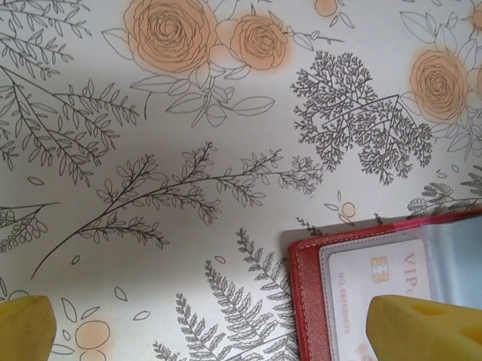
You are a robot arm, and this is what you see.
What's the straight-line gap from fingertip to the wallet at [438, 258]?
It measures 136 mm.
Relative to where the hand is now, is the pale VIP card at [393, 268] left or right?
Confirmed: right.
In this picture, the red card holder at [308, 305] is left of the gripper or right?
I'm going with right.
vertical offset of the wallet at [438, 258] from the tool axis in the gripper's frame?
In the gripper's frame, the vertical correction needed to align with the wallet at [438, 258] is 38 mm down.
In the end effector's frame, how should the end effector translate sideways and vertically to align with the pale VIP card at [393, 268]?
To line the gripper up with the pale VIP card at [393, 268] in its own frame, it should move 83 mm to the right and 37 mm down.
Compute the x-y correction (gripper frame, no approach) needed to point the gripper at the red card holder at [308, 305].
It's 39 mm to the right and 43 mm down in the gripper's frame.
